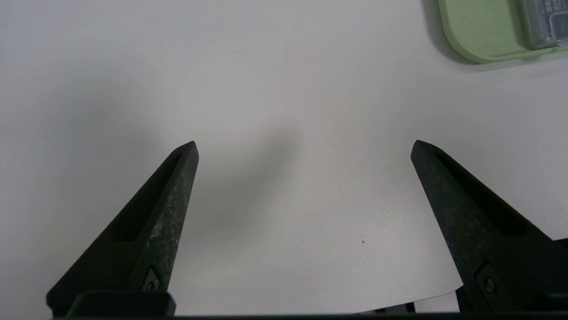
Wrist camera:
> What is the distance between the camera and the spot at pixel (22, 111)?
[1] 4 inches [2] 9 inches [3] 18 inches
2
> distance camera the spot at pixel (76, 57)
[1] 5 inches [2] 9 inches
2
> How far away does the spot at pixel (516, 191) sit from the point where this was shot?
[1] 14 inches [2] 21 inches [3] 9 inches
3
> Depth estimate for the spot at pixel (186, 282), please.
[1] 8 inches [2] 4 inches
1
